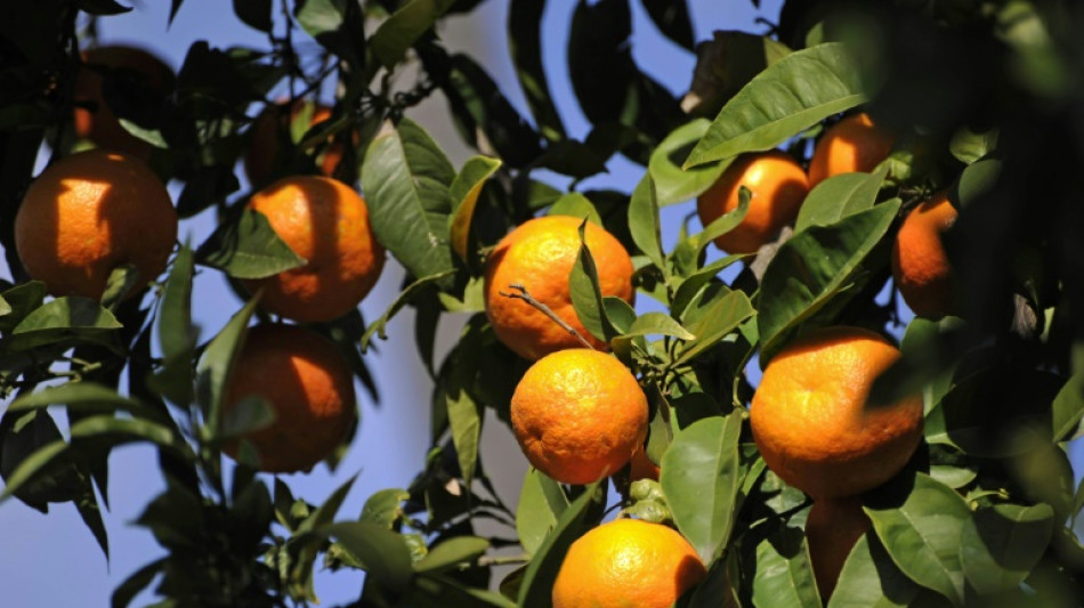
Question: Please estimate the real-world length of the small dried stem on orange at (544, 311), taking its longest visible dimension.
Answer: Maybe 4.6cm.

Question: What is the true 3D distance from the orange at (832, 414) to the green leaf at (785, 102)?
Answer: I'd say 15.1cm.

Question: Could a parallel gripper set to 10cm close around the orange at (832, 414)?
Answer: yes

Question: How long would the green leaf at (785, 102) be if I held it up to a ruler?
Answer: It's about 8.6cm long.

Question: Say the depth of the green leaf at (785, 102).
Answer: About 84.8cm.

